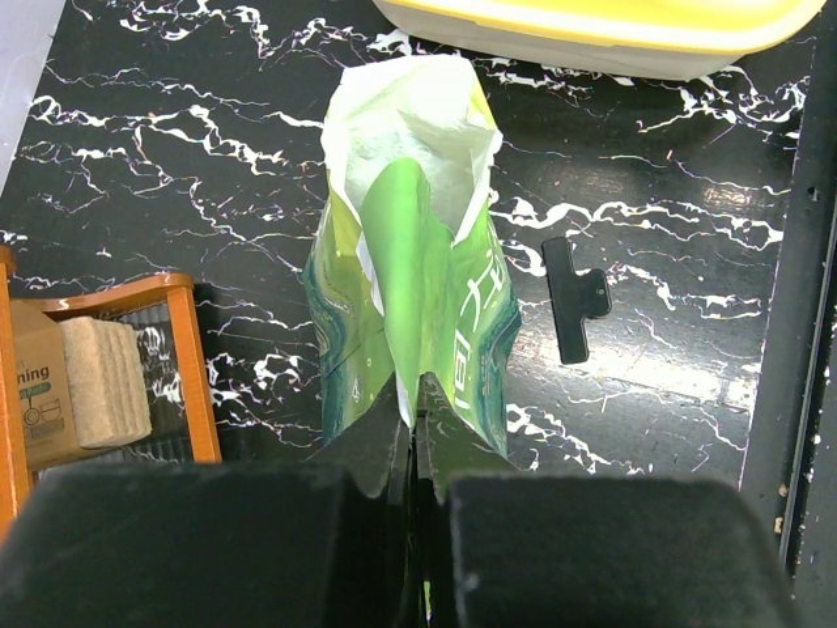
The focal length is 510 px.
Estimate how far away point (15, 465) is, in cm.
28.4
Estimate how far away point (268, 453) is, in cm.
42.7
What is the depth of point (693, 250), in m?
0.40
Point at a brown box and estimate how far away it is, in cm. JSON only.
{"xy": [39, 343], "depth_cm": 38.9}
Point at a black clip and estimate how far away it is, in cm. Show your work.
Pixel: (580, 295)
Edge pixels: (552, 303), (609, 293)
Size in pixels = √((609 − 552)² + (303 − 293)²) = 58 px
True size ≈ 4.5 cm
Distance = focal length × true size / size in pixels = 510 × 4.5 / 58 = 39.6 cm
